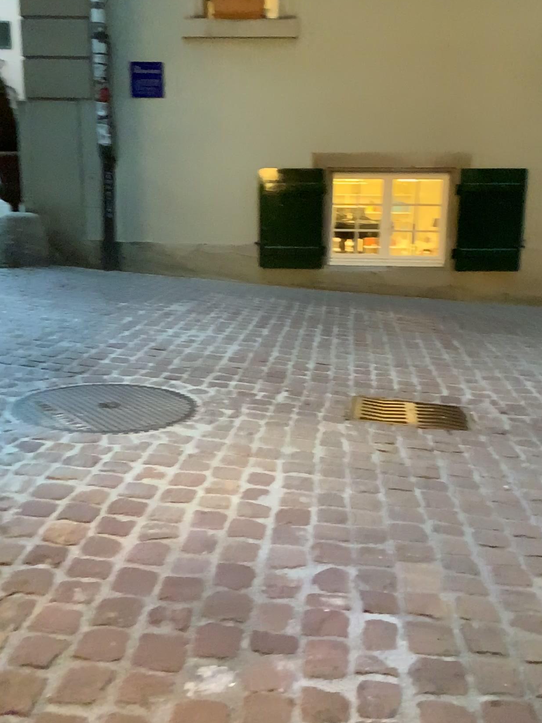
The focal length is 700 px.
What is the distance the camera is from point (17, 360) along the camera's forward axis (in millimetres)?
3377

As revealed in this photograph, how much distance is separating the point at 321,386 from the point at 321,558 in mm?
1601

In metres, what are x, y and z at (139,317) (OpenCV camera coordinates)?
(-0.84, -0.28, 4.49)

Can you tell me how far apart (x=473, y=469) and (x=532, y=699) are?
1.15 m

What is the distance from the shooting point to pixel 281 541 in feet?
5.88

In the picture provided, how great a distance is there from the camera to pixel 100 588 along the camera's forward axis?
158cm

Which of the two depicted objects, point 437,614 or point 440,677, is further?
point 437,614

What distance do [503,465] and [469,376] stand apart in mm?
1226

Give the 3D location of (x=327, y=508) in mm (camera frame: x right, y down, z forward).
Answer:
(162, 418, 1993)

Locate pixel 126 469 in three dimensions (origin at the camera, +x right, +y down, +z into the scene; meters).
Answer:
(-0.44, 0.33, 2.18)

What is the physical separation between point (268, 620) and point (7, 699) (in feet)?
1.67

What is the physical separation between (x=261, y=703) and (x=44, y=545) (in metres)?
0.73

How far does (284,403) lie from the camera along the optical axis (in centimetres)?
298

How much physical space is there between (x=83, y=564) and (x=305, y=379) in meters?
1.85

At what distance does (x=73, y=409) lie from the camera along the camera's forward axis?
271 centimetres

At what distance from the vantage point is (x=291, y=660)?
1.36 m

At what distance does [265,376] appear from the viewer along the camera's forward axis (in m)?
3.36

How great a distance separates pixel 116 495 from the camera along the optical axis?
200 cm

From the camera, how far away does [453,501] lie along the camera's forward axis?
6.87ft
